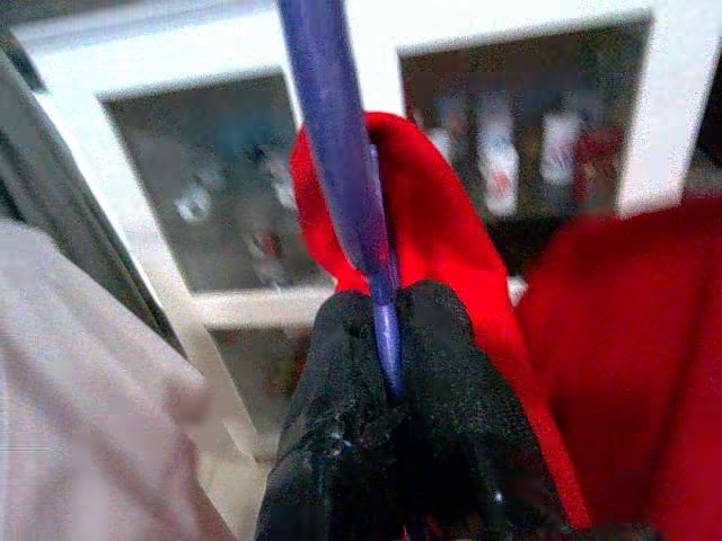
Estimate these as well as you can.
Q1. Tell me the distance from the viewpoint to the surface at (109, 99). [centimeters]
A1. 56.7 cm

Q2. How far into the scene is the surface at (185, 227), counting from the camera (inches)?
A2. 28.5 in

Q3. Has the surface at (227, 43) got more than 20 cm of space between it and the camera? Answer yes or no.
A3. Yes

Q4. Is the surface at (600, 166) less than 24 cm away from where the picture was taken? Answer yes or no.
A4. No

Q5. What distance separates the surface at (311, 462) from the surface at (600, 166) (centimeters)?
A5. 64.1 cm

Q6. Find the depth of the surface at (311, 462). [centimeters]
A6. 5.8 cm

